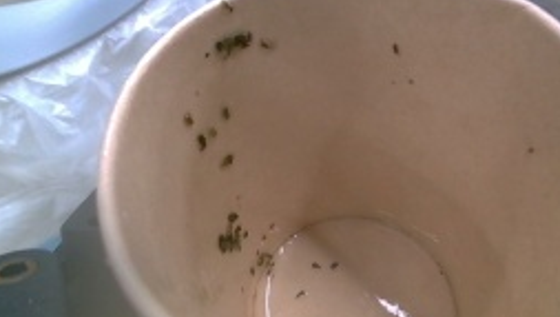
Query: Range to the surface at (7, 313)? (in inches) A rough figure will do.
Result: 2 inches from the camera.
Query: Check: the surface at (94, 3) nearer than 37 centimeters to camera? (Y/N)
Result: Y.
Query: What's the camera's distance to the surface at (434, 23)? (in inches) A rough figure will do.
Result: About 4 inches from the camera.
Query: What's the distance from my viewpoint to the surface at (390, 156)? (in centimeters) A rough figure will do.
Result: About 13 centimeters.
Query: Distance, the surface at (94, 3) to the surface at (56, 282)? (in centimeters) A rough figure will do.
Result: roughly 12 centimeters
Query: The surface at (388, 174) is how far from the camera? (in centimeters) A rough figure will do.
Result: 14 centimeters.
